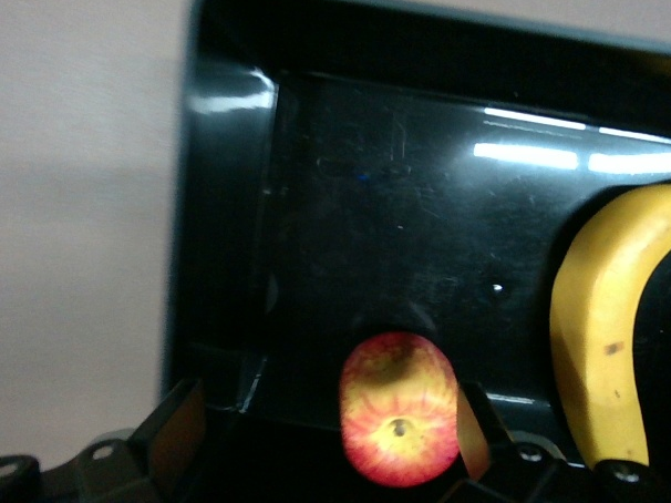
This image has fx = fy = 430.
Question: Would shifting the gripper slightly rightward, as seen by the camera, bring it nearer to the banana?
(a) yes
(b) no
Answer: a

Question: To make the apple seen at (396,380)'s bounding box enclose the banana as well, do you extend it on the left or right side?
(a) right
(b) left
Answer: a

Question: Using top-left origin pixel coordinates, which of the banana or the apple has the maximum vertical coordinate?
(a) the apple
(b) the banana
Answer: a

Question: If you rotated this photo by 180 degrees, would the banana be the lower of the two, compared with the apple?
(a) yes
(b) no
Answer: a

